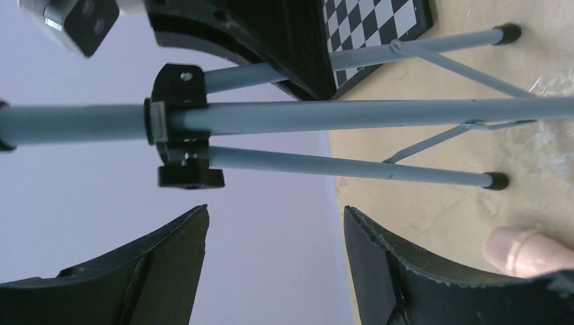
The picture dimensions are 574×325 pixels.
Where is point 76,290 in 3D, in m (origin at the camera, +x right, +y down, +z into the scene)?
(-0.042, 0.024, 0.056)

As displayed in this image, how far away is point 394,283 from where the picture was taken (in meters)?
0.079

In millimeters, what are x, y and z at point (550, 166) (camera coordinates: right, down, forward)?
(234, 2, 260)

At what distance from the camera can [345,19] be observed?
1.711 feet

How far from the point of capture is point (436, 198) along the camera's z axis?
1.269 feet

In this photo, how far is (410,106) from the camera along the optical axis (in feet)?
0.507

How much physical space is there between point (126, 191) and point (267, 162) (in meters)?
0.487

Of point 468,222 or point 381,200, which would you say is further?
point 381,200

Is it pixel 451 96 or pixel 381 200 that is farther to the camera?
pixel 381 200

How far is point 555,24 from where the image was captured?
250mm

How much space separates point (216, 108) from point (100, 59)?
573 millimetres

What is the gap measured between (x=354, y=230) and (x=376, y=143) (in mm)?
401

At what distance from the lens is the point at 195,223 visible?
0.126 metres

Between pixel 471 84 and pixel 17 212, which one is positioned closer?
pixel 471 84

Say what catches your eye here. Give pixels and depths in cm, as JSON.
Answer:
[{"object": "tripod legs", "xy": [352, 169], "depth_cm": 21.5}]

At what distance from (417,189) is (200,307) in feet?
1.540

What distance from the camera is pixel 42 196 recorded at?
0.515 m

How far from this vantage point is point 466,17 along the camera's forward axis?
32.6cm
